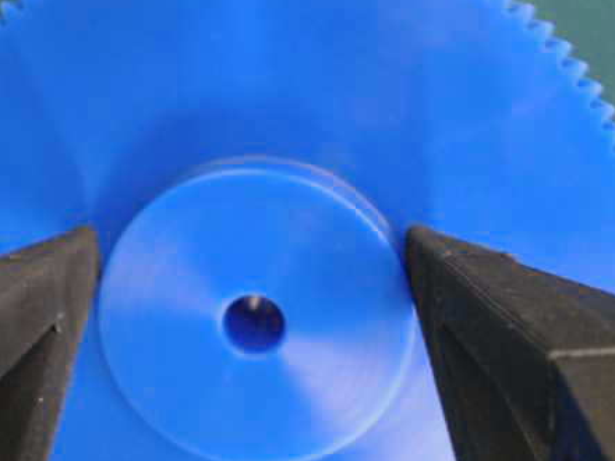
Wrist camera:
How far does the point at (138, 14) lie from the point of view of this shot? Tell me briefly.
6.3 inches from the camera.
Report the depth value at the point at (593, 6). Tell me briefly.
Depth: 9.8 inches.
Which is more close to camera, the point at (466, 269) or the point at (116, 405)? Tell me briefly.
The point at (466, 269).
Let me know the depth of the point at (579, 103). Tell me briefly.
Maybe 6.4 inches.
